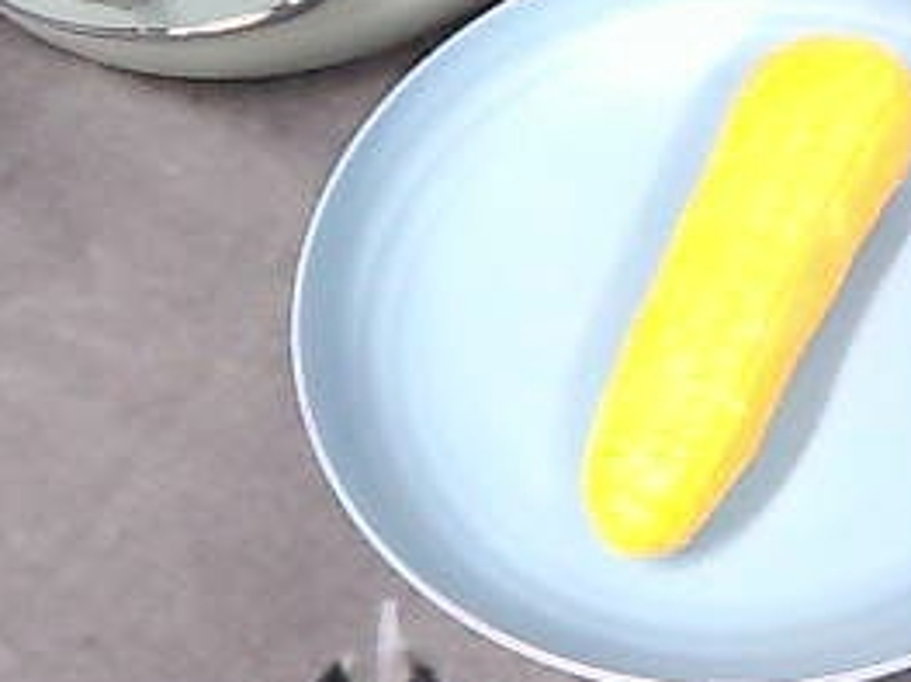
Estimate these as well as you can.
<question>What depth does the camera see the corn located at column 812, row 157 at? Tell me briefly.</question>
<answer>341 millimetres, roughly.</answer>
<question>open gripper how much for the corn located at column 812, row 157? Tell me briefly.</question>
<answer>I'd say 36 millimetres.</answer>
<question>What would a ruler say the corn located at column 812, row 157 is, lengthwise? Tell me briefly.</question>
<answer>I'd say 128 millimetres.</answer>
